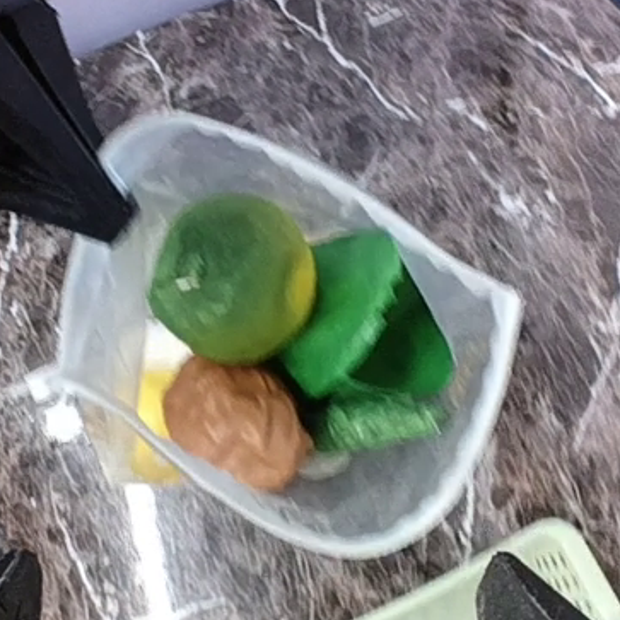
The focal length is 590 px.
**What is the lateral distance, with direction, from the gripper tips to the food located at (231, 415) (cm)?**
Left: 1.3 centimetres

**Along the approach axis only, how far from the fingertips to the food located at (231, 415) (cm)?**
Approximately 13.3 centimetres

